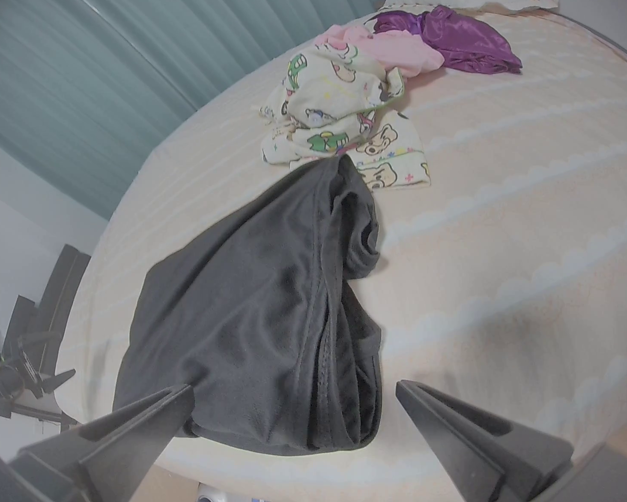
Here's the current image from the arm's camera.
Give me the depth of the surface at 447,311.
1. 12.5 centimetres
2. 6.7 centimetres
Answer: 1.
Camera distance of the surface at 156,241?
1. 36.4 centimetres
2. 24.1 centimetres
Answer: 1.
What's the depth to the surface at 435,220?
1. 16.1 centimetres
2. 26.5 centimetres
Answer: 1.
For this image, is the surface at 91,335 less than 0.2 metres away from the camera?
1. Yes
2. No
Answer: 2.
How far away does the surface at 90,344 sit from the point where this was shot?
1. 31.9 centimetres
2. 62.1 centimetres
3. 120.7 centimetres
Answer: 1.
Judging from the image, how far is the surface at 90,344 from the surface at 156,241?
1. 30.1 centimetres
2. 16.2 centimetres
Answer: 1.
